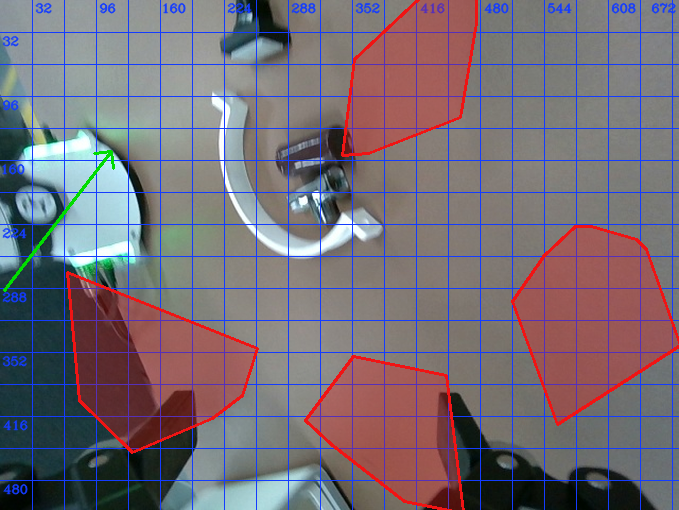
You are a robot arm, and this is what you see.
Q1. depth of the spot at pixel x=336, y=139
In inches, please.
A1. 12.3 inches.

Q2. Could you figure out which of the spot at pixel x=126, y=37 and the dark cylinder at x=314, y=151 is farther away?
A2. The spot at pixel x=126, y=37.

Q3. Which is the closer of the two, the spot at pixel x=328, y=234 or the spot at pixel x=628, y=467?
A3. The spot at pixel x=628, y=467.

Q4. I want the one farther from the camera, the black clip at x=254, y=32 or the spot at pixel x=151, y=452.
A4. The black clip at x=254, y=32.

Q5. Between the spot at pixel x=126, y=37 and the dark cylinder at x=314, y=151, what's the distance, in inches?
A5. 12.1 inches.

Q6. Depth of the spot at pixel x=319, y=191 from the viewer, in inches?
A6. 13.3 inches.

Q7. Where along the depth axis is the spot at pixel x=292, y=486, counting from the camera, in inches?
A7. 18.6 inches.

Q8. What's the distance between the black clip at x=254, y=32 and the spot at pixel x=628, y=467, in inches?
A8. 16.1 inches.

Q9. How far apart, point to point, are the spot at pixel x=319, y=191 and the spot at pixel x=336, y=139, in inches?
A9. 1.8 inches.

